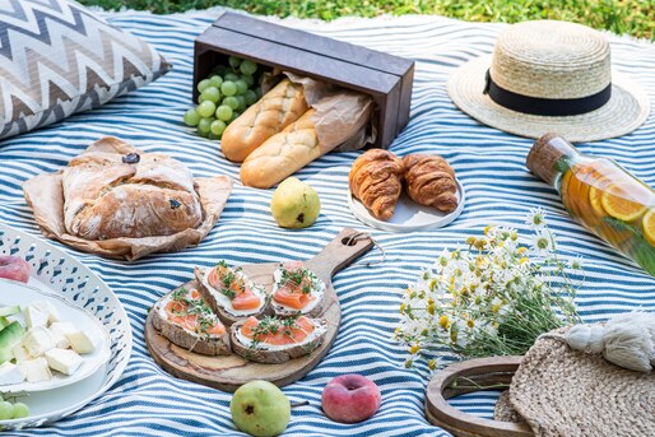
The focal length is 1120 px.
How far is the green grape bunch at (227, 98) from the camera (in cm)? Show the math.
Edges: (254, 62), (189, 127)
Actual span ≈ 35.1 cm
Span in the image = sqrt((254 - 189)^2 + (127 - 62)^2) = 92 px
Distance = focal length * actual span / span in the image = 1120 * 35.1 / 92 = 427.3 cm
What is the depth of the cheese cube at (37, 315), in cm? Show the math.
Edges: (23, 317), (48, 317)
Actual span ≈ 6.4 cm
Span in the image = 48 - 23 = 25 px
Distance = focal length * actual span / span in the image = 1120 * 6.4 / 25 = 286.7 cm
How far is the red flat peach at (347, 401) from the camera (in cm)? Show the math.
Edges: (320, 398), (381, 398)
Actual span ≈ 15.5 cm
Span in the image = 381 - 320 = 61 px
Distance = focal length * actual span / span in the image = 1120 * 15.5 / 61 = 284.6 cm
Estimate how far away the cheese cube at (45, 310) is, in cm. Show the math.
Edges: (39, 301), (57, 322)
Actual span ≈ 7.3 cm
Span in the image = sqrt((57 - 39)^2 + (322 - 301)^2) = 28 px
Distance = focal length * actual span / span in the image = 1120 * 7.3 / 28 = 292.0 cm
